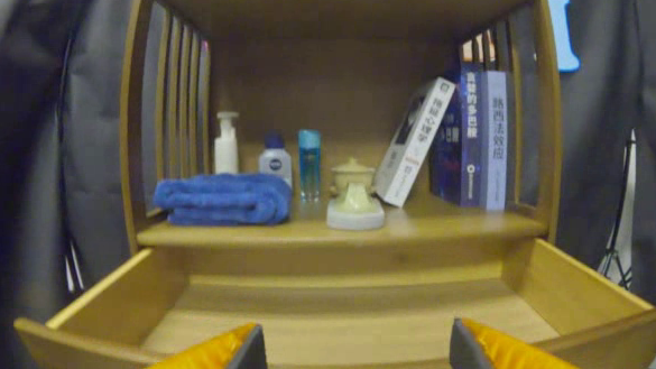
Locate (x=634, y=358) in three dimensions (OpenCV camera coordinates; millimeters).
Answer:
(235, 158, 179)

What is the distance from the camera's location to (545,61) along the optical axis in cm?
40.6

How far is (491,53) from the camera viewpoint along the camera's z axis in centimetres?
58.9

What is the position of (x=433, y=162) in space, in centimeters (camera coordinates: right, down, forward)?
(21.1, -5.2, 71.7)

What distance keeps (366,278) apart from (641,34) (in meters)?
1.24

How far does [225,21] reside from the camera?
58.9 centimetres

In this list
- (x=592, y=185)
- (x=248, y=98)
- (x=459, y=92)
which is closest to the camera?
(x=459, y=92)

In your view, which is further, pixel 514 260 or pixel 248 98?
pixel 248 98

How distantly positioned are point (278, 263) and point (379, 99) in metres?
0.45

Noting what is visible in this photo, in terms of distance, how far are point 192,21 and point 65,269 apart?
696mm

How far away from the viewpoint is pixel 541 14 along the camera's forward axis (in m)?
0.41

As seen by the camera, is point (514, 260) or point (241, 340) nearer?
point (241, 340)

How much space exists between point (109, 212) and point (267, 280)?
48.2cm

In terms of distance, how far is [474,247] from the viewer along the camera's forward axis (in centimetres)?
50.8

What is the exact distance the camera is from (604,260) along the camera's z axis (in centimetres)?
96.7

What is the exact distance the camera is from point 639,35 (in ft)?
2.57

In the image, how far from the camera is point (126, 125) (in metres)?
0.39

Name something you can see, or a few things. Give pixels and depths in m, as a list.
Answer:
- books (469, 134): 0.562 m
